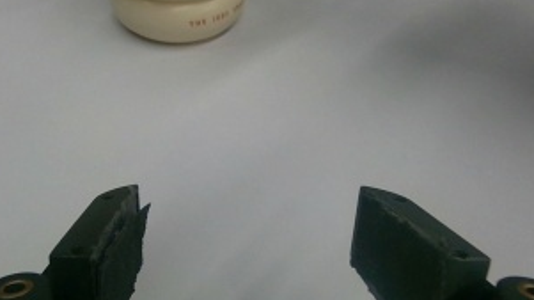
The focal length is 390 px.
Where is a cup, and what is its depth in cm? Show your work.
Position in the image: (181, 7)
Opposite edges: (112, 10), (242, 10)
Size in the image = 242 - 112 = 130 px
Physical size ≈ 9.5 cm
Depth = focal length × physical size / size in the image = 390 × 9.5 / 130 = 28.5 cm
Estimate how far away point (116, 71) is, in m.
0.267
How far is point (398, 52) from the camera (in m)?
0.289
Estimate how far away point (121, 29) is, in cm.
29.5
